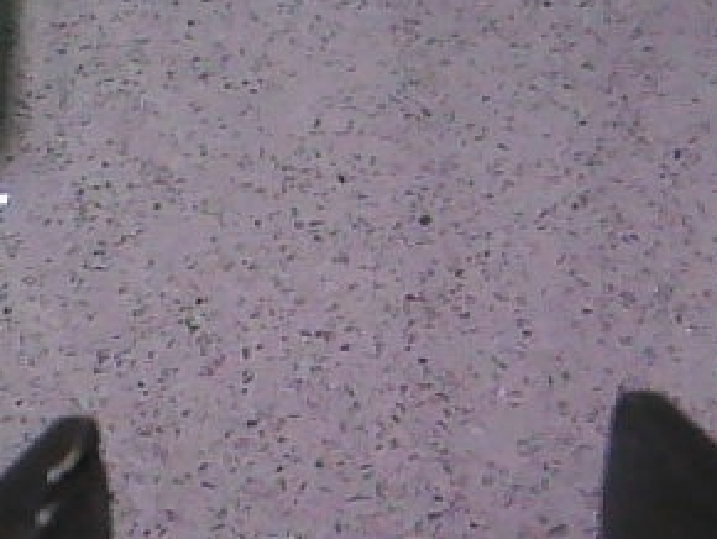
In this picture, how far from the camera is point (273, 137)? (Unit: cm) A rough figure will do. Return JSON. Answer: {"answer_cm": 35}
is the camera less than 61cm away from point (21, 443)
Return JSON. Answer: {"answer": true}
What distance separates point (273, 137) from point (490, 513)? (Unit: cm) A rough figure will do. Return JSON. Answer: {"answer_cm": 12}
